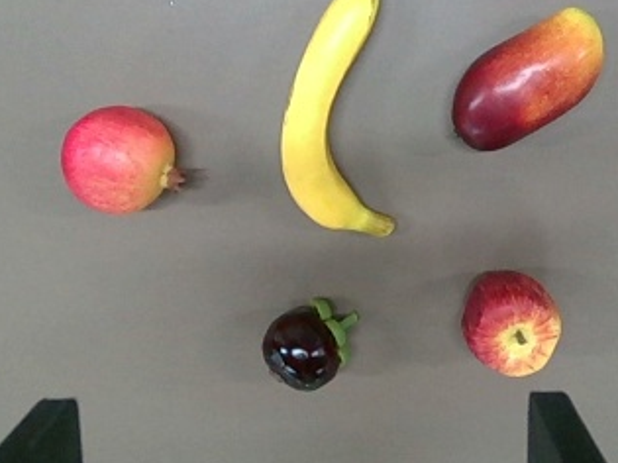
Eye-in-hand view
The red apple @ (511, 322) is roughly 0.068 meters across.
